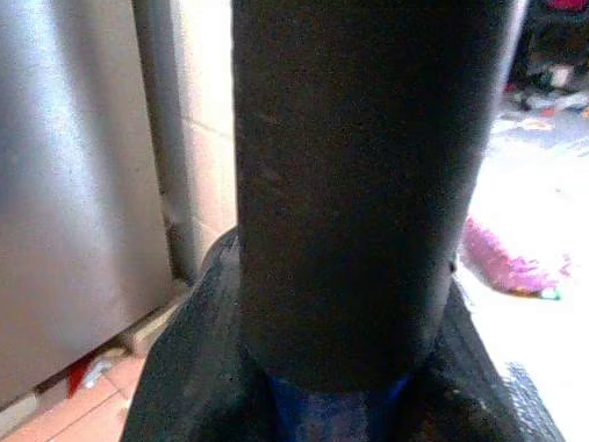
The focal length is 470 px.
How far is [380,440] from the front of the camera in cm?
6.9

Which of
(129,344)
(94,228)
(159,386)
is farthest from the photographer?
(129,344)

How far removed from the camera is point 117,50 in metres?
0.725

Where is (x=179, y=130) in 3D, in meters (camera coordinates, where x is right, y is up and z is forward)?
(-0.229, 0.179, 0.921)

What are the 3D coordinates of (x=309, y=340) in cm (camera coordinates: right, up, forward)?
(0.2, -1.4, 5.7)

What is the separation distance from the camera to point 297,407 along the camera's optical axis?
63 millimetres

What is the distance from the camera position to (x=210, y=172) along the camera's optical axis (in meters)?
0.918

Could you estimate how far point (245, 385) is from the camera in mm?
59

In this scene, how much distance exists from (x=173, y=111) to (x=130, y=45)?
0.176 m

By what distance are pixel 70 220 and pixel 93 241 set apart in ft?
0.212

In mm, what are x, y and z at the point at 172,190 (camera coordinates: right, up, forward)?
(-251, 63, 955)

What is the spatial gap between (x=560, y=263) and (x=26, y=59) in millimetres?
1230

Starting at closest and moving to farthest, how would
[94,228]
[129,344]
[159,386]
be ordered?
[159,386], [94,228], [129,344]

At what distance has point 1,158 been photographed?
65.8 cm

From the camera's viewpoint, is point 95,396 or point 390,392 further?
point 95,396

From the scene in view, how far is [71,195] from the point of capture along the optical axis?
2.502 feet

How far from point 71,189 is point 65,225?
0.064m

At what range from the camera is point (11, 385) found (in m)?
0.814

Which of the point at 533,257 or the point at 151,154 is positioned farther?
the point at 533,257

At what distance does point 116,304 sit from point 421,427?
3.111 feet

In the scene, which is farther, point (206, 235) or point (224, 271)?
point (206, 235)

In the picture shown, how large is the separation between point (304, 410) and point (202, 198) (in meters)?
0.931

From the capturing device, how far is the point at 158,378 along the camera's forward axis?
0.198ft
